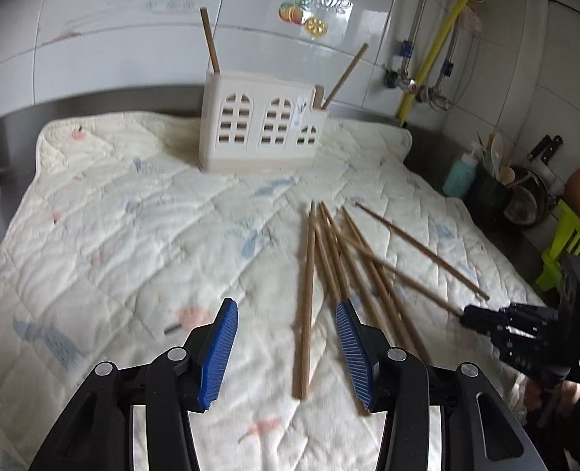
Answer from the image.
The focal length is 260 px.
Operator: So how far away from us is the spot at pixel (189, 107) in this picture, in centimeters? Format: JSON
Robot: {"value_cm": 36.1}
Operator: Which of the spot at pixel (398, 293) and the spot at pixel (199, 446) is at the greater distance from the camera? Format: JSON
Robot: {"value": "spot at pixel (398, 293)"}
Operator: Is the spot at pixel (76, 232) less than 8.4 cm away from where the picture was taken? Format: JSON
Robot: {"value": false}
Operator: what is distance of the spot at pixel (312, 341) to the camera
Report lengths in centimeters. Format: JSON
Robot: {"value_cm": 18.4}
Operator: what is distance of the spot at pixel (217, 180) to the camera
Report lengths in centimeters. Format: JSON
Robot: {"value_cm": 33.5}
